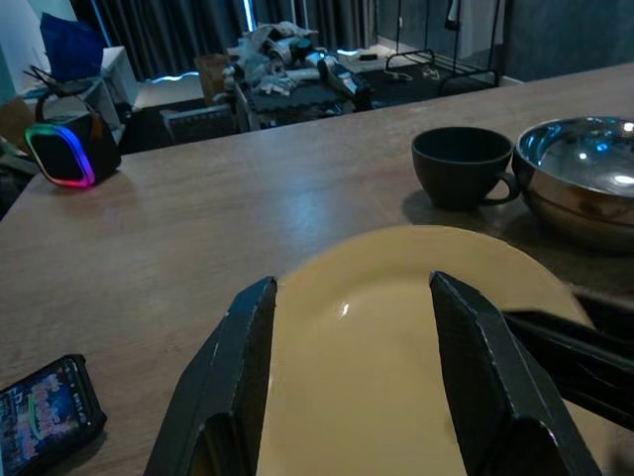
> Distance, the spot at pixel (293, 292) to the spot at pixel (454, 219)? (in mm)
183 millimeters
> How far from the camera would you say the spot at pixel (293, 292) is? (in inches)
11.0 inches
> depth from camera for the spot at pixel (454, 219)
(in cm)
38.2 centimeters
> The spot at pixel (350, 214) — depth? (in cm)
40.8 centimeters
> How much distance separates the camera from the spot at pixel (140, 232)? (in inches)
16.7 inches
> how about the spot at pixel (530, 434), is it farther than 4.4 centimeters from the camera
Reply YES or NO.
YES
